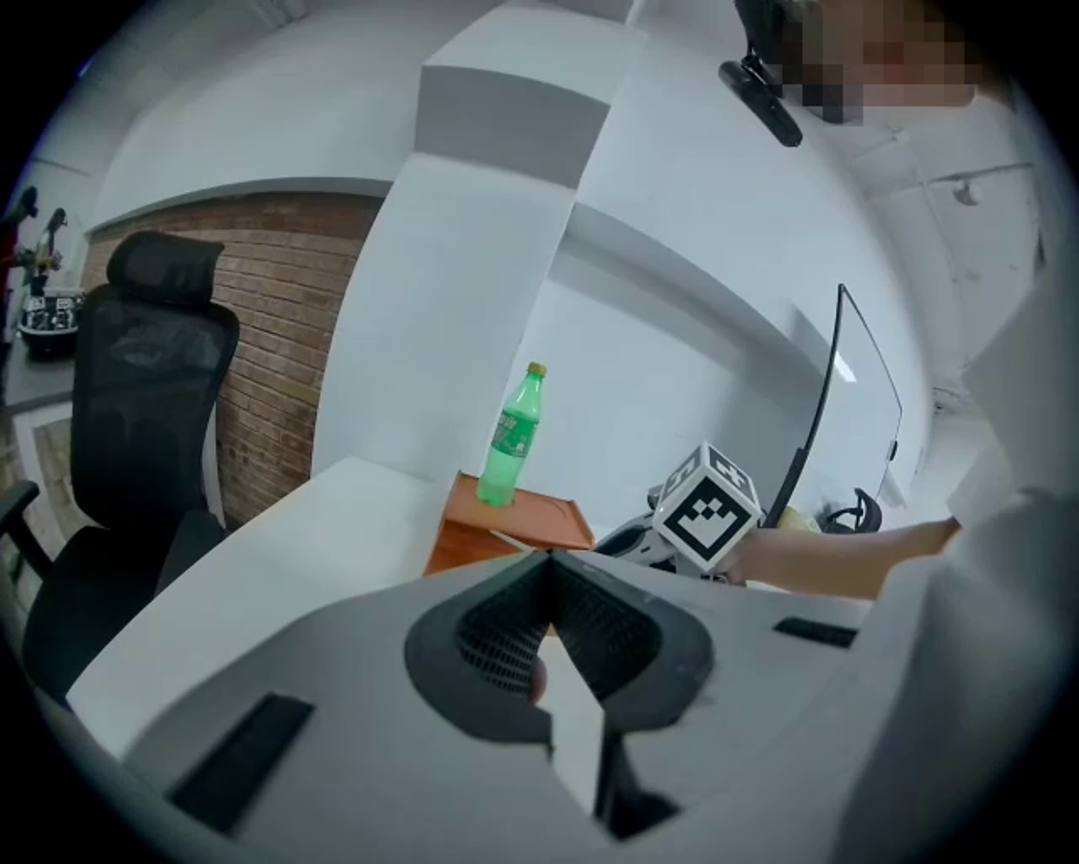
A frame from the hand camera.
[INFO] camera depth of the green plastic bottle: 37.8 centimetres
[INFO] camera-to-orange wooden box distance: 40.9 centimetres
